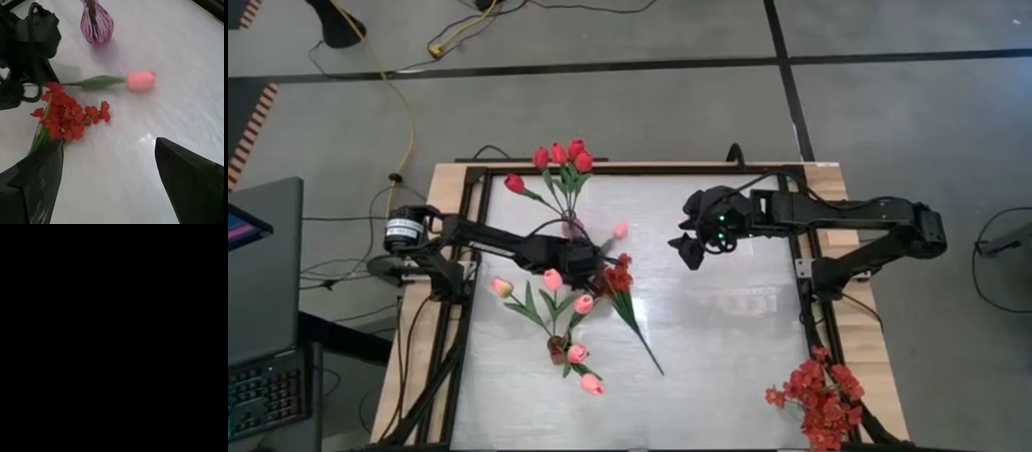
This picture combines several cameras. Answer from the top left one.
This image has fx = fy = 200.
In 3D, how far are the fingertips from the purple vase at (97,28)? approx. 30.7cm
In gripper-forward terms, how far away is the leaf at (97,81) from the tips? approx. 28.3cm
